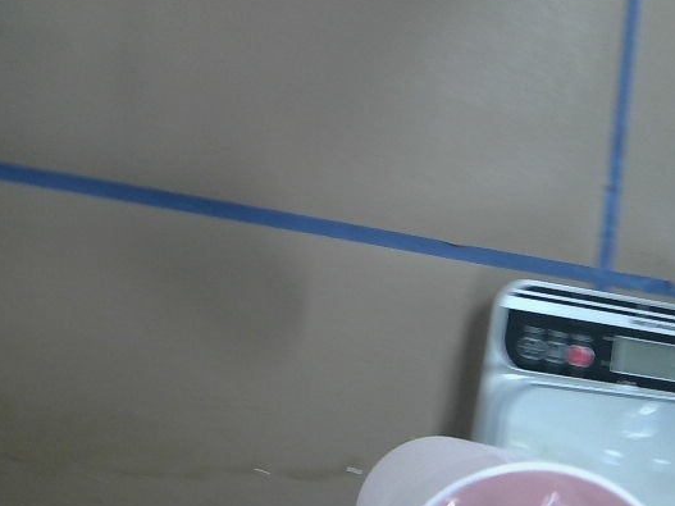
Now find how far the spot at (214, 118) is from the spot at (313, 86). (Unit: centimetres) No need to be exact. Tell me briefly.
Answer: The spot at (313, 86) and the spot at (214, 118) are 6cm apart.
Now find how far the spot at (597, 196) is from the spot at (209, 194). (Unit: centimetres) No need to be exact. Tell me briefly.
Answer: The spot at (209, 194) and the spot at (597, 196) are 23cm apart.
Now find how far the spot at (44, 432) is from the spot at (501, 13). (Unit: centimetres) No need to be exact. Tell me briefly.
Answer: The spot at (501, 13) and the spot at (44, 432) are 35cm apart.
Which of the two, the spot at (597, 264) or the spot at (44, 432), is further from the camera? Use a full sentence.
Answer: Depth comparison of the spot at (597, 264) and the spot at (44, 432): the farther is the spot at (597, 264).
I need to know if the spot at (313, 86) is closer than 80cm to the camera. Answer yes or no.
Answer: Yes
